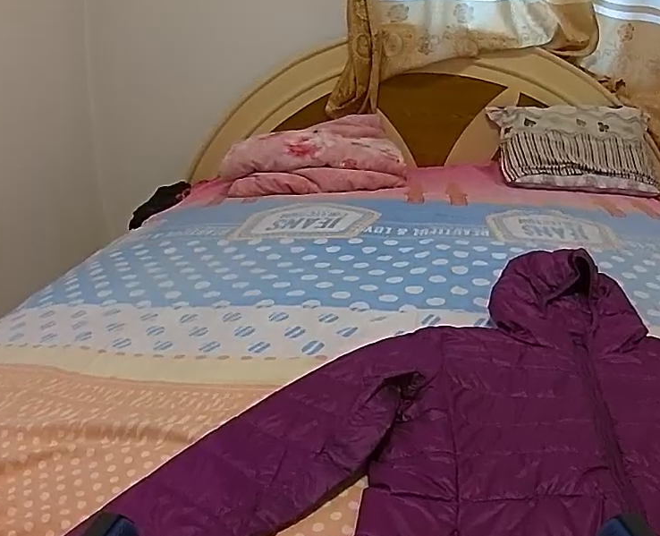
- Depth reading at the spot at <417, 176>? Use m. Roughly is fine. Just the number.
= 1.7
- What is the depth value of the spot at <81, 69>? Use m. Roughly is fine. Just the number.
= 2.1
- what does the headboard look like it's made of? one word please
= wood
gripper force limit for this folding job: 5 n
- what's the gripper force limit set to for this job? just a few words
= 5 n
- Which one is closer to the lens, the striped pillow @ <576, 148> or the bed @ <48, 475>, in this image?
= bed
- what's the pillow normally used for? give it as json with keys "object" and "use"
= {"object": "pillow", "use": "resting your head on while sleeping"}
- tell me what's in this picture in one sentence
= a purple hooded puffer jacket is laid out on a bed with a colourful patterned sheet, with a folded pink blanket and a pillow near the curved headboard.
